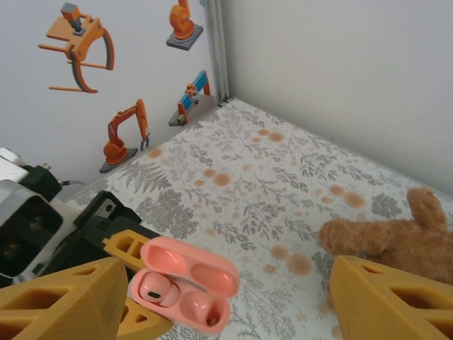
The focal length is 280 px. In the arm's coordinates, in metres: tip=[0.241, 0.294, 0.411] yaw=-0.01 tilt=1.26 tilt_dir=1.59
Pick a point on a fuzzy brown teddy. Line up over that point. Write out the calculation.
Fuzzy brown teddy: at (396, 236)
Going straight down, the gripper lands: below the image
Error right in the image ≈ 0.232 m
Error up in the image ≈ 0.191 m
Image right, in the arm's axes = (cos(yaw), sin(yaw)) = (cos(-0.01), sin(-0.01)) = (1.000, -0.010)
Image up, in the arm's axes = (-sin(yaw), cos(yaw)) = (0.010, 1.000)
Move = error right × image right + error up × image up = 0.232 × (1.000, -0.010) + 0.191 × (0.010, 1.000) = (0.234, 0.189) m
Goal = tip + move = (0.241, 0.294) + (0.234, 0.189) = (0.475, 0.483) m
Length of the move = √(0.234² + 0.189²) = 0.301 m
Lined up to begin with (within 0.02 m)? 0.301 ≥ 0.02, so no
